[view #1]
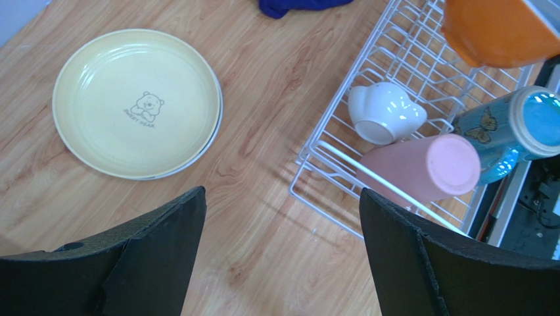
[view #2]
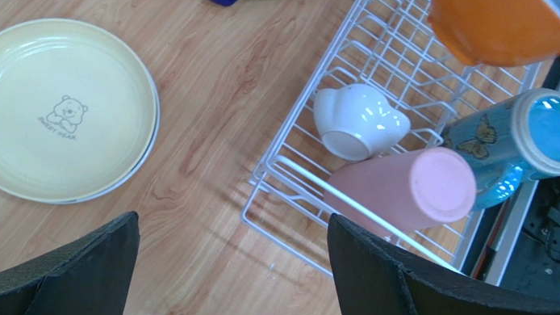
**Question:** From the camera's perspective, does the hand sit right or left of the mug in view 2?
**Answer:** left

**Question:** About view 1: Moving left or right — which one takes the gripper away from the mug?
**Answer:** left

